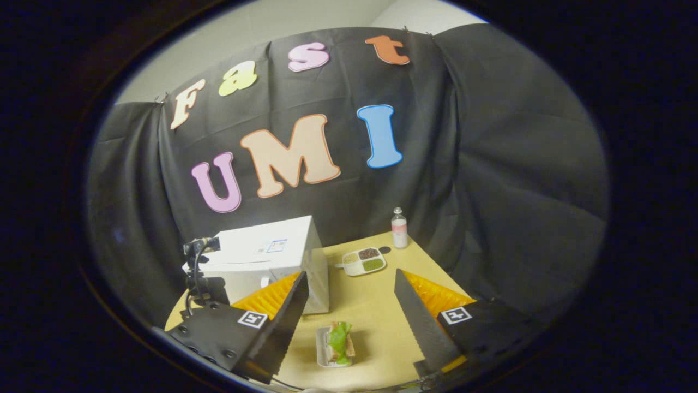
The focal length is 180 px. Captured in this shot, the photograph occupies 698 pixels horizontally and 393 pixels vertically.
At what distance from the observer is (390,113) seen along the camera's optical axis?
2.089ft

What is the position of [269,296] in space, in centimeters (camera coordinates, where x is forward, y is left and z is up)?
(9.3, 5.4, -7.2)

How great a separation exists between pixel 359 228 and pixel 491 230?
652 mm

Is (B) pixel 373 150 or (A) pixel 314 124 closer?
(A) pixel 314 124

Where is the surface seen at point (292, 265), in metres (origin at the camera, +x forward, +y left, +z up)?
(0.339, 0.121, -0.154)

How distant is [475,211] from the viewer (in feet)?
2.312

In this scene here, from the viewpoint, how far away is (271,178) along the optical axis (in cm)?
67.6

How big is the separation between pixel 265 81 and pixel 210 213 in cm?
79.8

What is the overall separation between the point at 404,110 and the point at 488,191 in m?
0.557

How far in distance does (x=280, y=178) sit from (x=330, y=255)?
436 millimetres

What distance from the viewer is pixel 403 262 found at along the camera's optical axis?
595 millimetres

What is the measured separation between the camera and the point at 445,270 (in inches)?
35.25

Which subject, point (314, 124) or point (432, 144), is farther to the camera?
point (432, 144)

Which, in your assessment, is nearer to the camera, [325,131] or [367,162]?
[325,131]

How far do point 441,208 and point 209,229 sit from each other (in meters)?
1.302

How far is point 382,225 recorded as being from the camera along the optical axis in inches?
32.04

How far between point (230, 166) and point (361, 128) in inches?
23.76

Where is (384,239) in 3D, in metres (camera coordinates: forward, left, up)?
(0.772, -0.165, -0.196)

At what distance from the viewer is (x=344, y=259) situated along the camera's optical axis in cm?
67.8

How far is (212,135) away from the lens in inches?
22.66

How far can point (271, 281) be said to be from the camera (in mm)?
340
